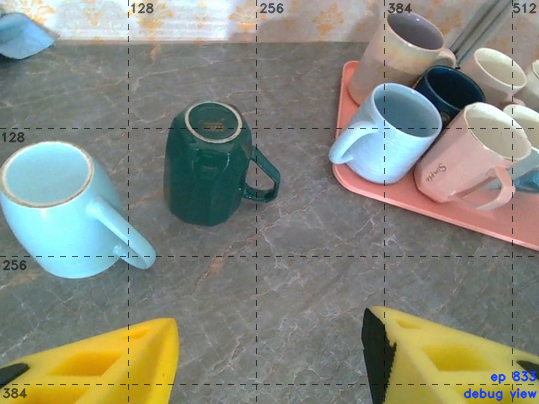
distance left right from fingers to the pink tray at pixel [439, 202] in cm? Roughly 22.3 cm right for the pink tray at pixel [439, 202].
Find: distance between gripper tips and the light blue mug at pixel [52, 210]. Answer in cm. I estimate 18.7 cm.
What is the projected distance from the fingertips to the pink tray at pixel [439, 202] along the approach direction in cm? 32.6 cm or so.
